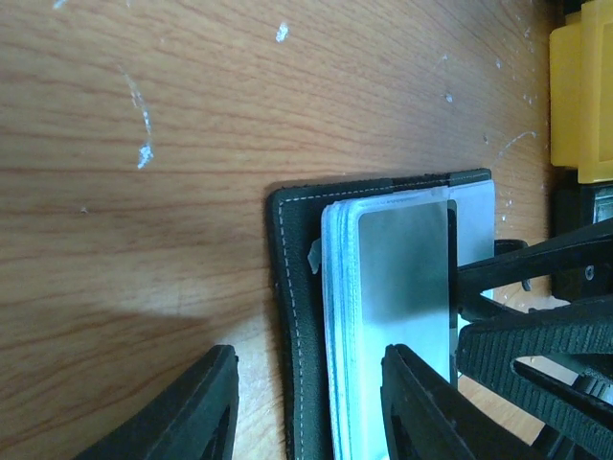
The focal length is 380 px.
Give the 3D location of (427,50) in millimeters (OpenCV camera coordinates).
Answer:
(53, -78, 160)

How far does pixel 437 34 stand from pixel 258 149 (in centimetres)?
11.5

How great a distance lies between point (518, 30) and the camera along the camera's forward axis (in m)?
0.235

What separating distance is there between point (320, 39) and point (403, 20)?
0.052 m

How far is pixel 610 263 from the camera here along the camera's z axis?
5.33 inches

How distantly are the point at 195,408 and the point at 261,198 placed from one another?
0.182ft

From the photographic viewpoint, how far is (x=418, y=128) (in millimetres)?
158

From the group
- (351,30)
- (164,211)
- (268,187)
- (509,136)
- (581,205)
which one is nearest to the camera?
(164,211)

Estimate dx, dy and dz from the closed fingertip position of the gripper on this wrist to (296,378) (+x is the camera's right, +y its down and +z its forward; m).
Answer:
(-0.003, 0.009, 0.017)

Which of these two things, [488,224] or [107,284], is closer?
[107,284]

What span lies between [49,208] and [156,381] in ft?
0.146

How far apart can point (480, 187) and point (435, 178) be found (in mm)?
36

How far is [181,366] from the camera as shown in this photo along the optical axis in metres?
0.090

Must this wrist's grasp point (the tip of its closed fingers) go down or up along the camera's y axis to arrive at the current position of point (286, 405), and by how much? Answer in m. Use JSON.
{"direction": "down", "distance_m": 0.019}

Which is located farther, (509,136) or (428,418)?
(509,136)

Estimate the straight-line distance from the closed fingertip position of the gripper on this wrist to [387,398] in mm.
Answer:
22

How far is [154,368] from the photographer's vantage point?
0.085 meters

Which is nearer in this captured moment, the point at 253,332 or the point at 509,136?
the point at 253,332

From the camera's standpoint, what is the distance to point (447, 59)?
173mm

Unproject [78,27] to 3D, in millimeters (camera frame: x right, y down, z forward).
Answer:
(-43, -39, 71)

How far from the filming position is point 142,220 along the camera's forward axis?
0.081 metres

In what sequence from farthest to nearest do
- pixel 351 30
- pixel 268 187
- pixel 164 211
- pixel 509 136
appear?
pixel 509 136 → pixel 351 30 → pixel 268 187 → pixel 164 211

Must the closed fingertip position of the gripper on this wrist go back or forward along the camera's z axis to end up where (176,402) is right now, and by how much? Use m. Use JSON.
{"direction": "back", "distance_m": 0.030}

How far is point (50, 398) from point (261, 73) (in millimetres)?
89

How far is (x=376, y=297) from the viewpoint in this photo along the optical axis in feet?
0.397

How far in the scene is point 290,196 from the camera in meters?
0.107

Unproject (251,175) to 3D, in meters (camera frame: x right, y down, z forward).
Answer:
(-0.014, -0.015, 0.101)
